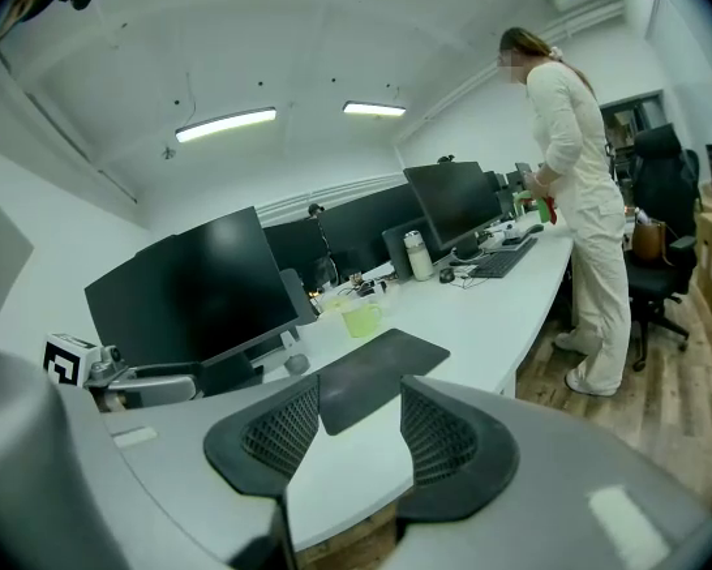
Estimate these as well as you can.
### For the surface at (273, 294) and the surface at (252, 131), whose distance to the camera is larger?
My answer is the surface at (252, 131).

### What depth would a depth sensor at the camera report for the surface at (350, 172)?
Roughly 3.62 m from the viewpoint.

### closer one? the surface at (437, 290) / the surface at (457, 153)
Looks like the surface at (437, 290).

